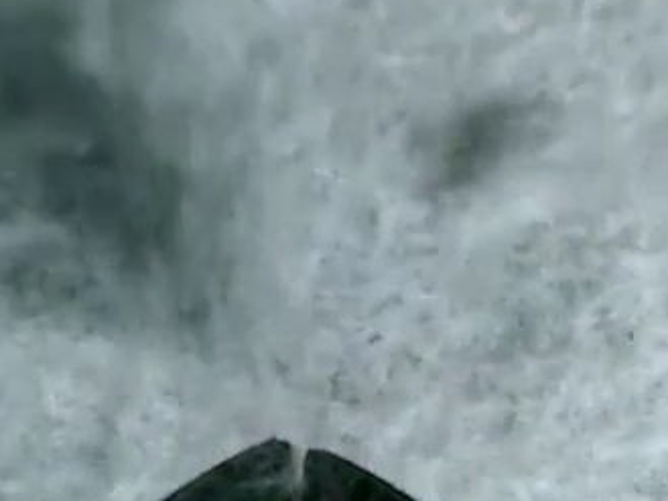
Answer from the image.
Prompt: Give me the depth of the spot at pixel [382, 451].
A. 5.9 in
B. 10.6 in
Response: A

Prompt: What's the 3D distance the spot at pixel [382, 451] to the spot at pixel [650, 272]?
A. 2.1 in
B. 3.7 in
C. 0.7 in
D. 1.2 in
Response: A

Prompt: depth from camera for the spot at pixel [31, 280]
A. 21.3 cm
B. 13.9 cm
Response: B

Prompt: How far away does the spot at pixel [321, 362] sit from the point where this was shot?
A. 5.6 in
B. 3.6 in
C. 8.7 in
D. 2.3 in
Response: A

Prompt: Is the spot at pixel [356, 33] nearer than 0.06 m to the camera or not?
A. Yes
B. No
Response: B

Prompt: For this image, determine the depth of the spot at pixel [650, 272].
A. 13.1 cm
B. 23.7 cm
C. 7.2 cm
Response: A

